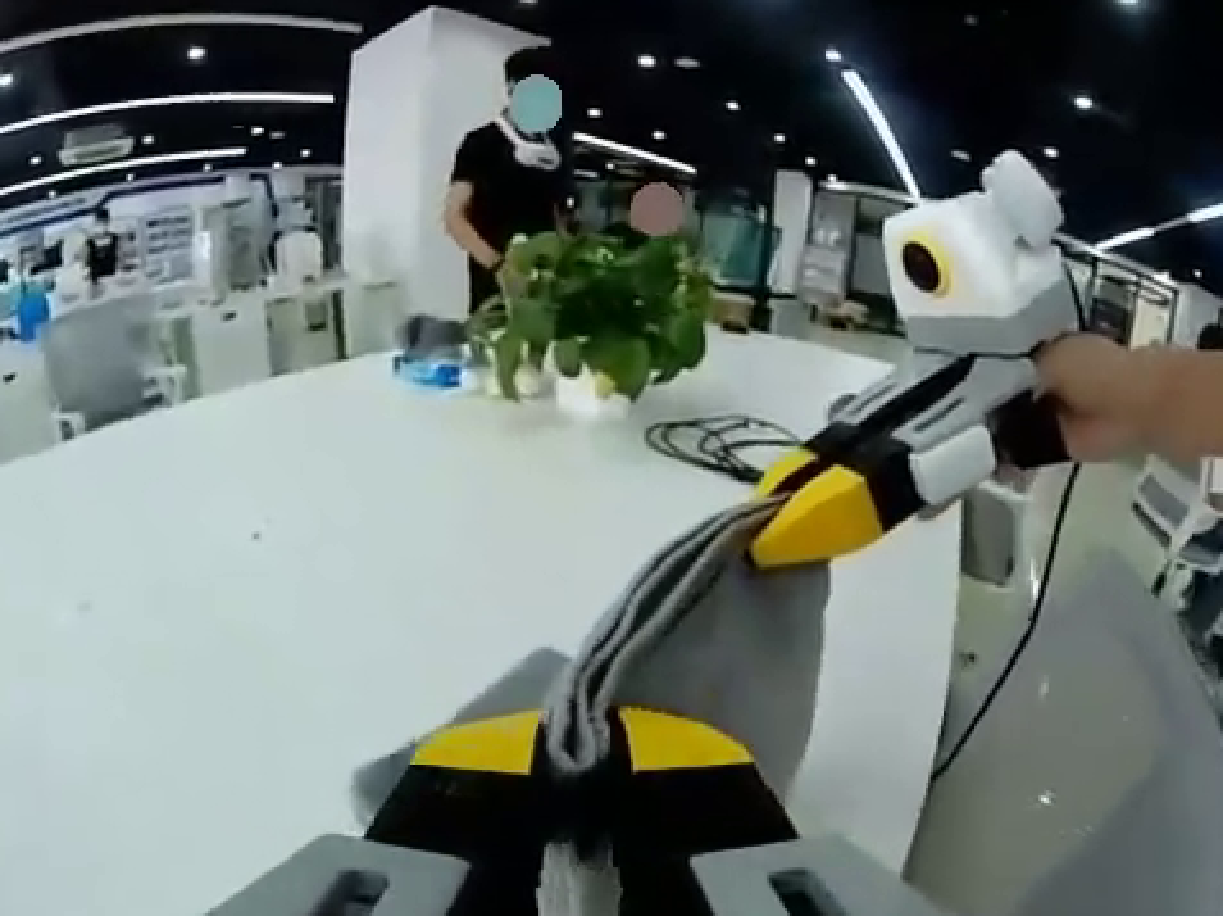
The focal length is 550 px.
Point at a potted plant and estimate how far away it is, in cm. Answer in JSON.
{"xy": [601, 304], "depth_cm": 71.3}
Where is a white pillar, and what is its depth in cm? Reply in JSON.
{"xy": [424, 85], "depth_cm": 262.0}
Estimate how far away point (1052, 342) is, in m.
0.162
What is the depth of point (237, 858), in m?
0.182
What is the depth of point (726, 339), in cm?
158.3
